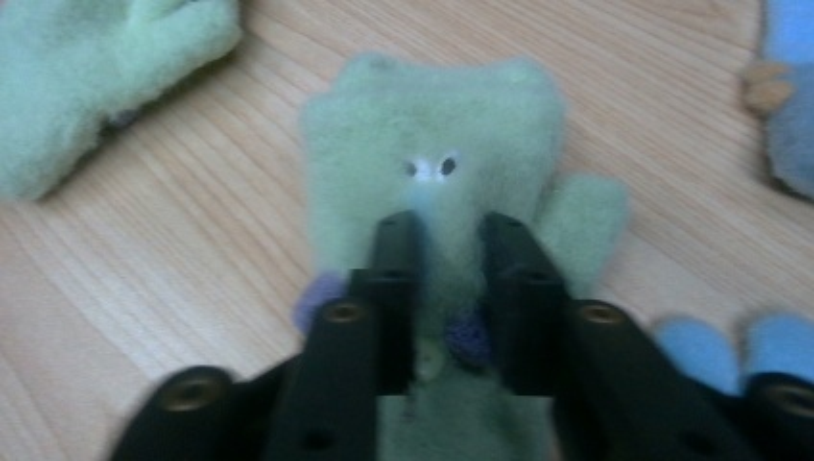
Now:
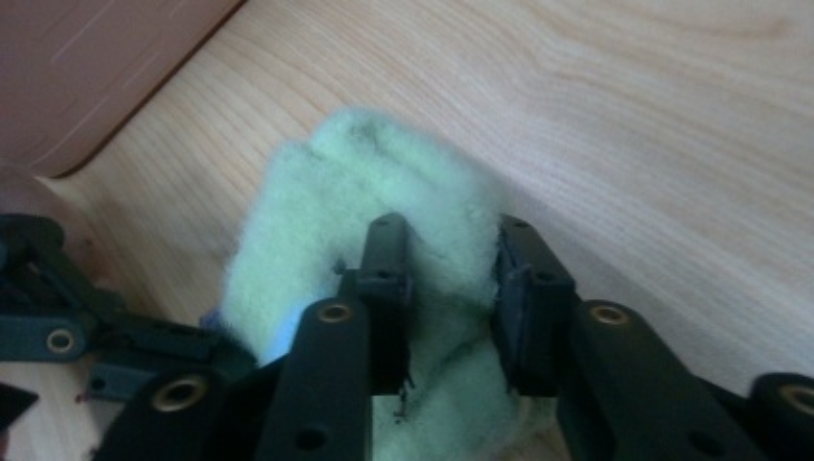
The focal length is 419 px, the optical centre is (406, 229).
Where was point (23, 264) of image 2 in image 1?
moved
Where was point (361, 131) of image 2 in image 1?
moved
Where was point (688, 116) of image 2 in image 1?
out of view
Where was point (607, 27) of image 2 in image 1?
out of view
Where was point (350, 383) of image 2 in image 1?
on the gripper
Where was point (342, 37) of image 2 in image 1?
out of view
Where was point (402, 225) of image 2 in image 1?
moved
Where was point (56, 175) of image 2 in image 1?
out of view
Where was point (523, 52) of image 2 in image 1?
out of view
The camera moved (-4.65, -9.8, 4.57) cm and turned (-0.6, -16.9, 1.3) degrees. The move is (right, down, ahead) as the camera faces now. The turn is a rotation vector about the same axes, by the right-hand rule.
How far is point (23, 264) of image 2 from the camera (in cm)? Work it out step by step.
Same point in image 1: it moved, so can't triangulate
Depth ≈ 8.6 cm
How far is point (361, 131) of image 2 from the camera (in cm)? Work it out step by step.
Same point in image 1: it moved, so can't triangulate
Depth ≈ 9.4 cm
